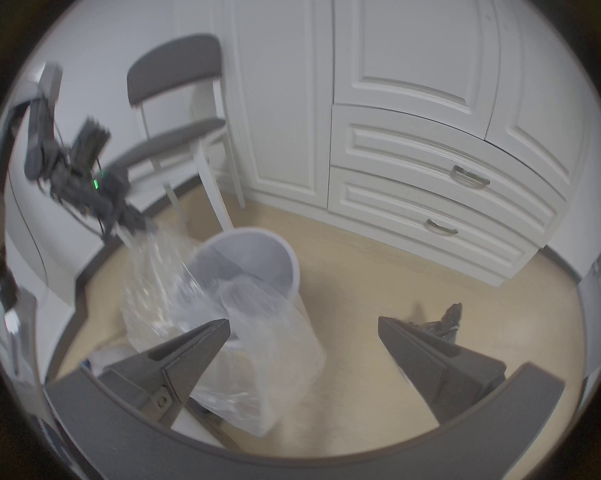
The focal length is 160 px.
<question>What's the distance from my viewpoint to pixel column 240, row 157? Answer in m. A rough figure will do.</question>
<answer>Roughly 0.67m.</answer>
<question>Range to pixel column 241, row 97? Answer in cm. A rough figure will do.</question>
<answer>Roughly 45cm.</answer>
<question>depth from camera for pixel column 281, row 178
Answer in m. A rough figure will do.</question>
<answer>Roughly 0.63m.</answer>
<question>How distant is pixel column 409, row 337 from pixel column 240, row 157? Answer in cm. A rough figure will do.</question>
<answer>Roughly 81cm.</answer>
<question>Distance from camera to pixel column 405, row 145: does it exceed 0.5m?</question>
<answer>Nope.</answer>
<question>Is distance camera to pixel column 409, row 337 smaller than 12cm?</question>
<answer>Yep.</answer>
